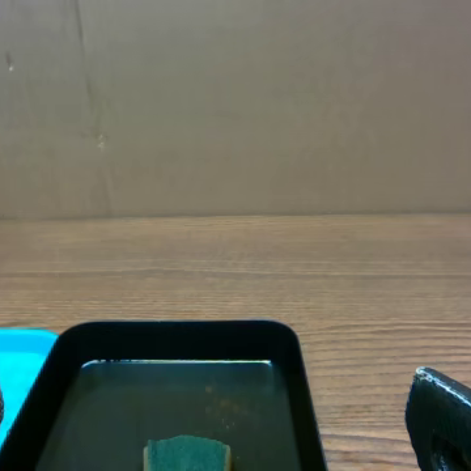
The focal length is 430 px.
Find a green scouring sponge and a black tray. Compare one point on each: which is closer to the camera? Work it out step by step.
Green scouring sponge: pixel (192, 446), depth ~ 25.3 cm
Black tray: pixel (143, 381), depth ~ 33.8 cm
Depths: 25.3 < 33.8
Answer: green scouring sponge
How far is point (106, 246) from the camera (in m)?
0.56
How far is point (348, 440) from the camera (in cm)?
28.7
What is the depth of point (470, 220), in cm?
58.4
